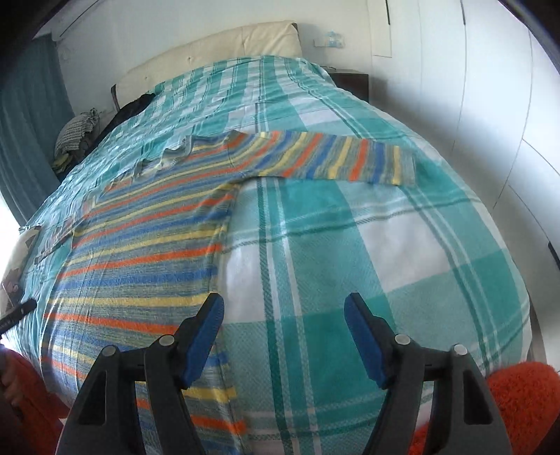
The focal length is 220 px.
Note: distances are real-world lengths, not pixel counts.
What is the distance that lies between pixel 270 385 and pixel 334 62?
6.837 feet

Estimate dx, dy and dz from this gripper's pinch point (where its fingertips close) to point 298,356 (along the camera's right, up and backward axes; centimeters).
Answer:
(1.0, -4.8, -1.1)

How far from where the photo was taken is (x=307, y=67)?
42.67 inches

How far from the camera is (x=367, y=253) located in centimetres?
18.3

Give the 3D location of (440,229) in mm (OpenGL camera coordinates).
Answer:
(162, 12, -179)

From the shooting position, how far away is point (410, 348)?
64 mm

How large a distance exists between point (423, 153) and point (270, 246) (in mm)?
283

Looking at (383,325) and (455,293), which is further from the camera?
(455,293)

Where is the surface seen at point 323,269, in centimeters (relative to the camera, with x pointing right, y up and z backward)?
(3.5, -2.5, -18.2)

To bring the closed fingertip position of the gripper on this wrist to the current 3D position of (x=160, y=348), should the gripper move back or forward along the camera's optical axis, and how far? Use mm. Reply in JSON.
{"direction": "back", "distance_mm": 64}

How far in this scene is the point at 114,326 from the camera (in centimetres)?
16.4

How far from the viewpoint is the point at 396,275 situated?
16.3 centimetres

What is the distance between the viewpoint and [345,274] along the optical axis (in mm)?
175

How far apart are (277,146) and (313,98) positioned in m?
0.31

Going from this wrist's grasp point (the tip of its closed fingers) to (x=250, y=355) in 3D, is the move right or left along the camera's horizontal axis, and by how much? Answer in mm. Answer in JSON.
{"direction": "left", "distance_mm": 26}

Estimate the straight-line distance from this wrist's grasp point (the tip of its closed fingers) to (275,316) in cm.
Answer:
4.0

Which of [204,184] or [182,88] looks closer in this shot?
[204,184]

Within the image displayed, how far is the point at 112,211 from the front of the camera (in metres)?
0.32

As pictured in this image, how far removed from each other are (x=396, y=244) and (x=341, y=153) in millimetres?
171

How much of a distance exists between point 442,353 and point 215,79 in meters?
1.56

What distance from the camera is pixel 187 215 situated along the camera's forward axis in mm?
255

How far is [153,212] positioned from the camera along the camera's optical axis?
10.89 inches

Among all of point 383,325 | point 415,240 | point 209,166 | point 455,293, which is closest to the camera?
point 383,325

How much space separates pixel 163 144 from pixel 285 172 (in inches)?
16.28

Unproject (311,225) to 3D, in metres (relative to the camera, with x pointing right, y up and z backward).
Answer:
(0.028, 0.015, -0.214)

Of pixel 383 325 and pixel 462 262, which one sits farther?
pixel 462 262

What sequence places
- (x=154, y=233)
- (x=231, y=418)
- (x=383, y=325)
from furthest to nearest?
(x=154, y=233)
(x=231, y=418)
(x=383, y=325)
